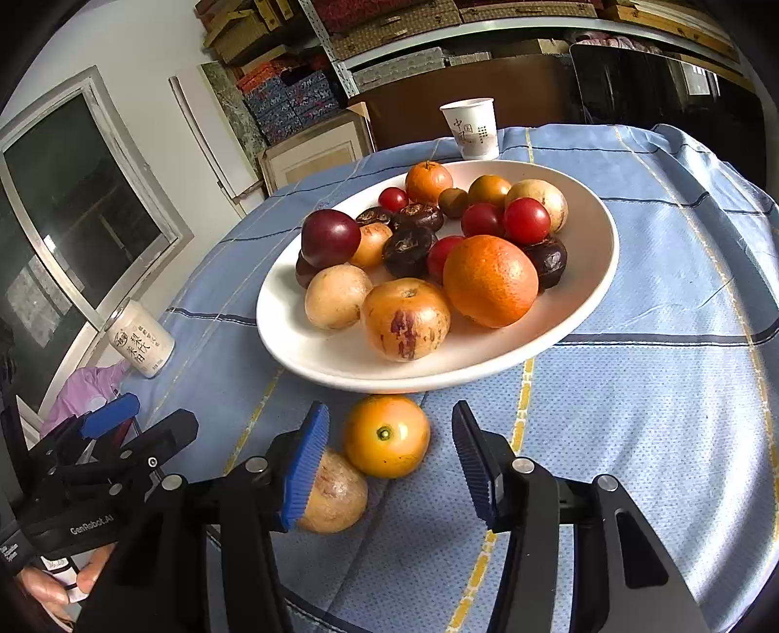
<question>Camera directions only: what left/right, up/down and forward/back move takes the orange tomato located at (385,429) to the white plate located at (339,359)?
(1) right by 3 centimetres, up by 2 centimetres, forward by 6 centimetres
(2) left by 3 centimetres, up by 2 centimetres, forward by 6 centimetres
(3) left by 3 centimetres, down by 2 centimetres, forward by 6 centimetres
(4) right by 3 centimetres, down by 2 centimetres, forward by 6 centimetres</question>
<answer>2</answer>
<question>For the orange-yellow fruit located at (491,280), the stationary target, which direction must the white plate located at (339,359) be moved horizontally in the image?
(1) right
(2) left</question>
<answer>1</answer>
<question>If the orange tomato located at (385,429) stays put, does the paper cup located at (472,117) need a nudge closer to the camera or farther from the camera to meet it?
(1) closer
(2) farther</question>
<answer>1</answer>
